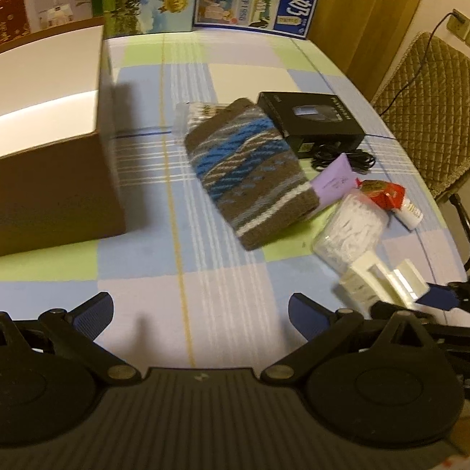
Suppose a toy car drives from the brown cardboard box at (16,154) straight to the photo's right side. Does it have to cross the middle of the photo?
yes

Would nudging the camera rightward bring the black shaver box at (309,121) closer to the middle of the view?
yes

